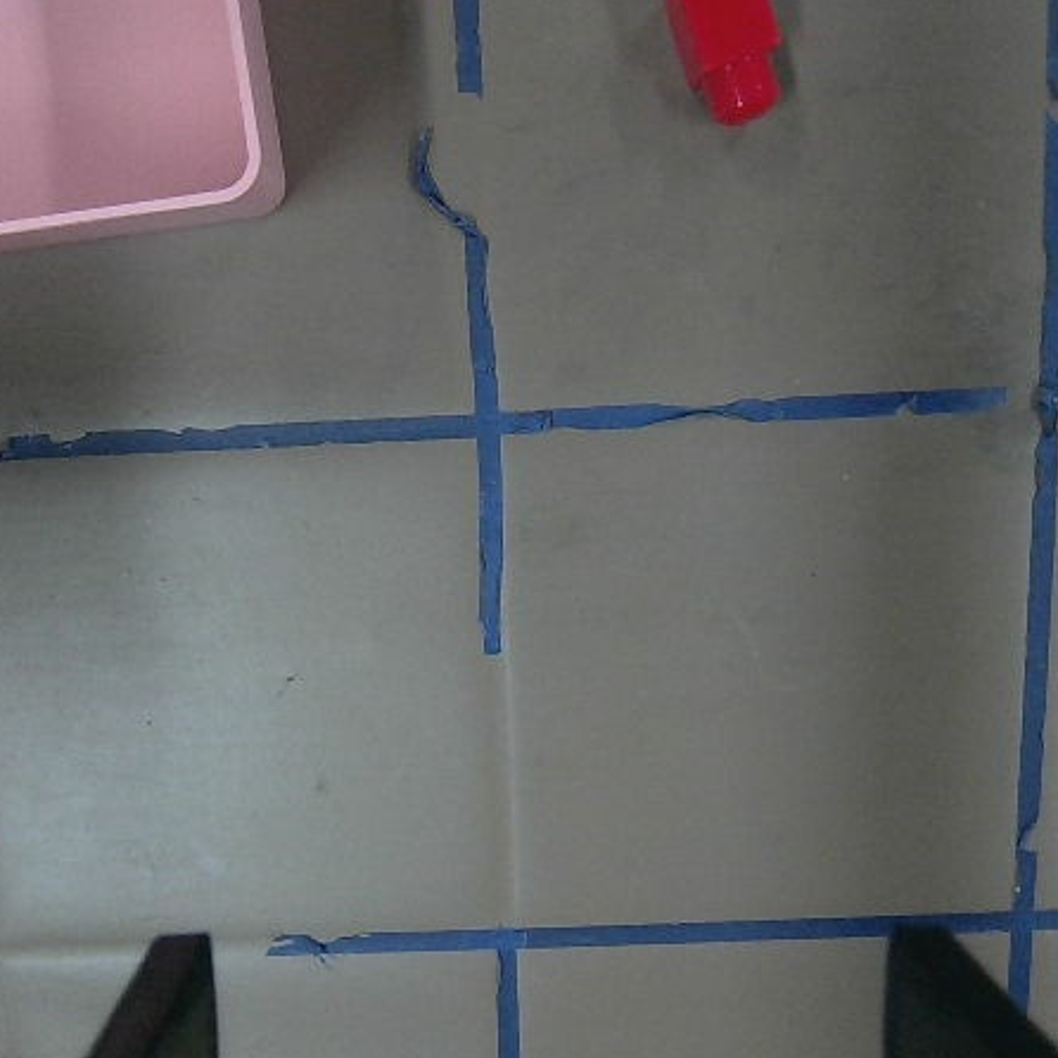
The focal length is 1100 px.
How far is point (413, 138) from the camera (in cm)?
45.1
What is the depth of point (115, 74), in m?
0.447
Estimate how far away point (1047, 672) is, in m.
0.485
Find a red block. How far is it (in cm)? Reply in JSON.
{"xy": [724, 46], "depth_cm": 41.3}
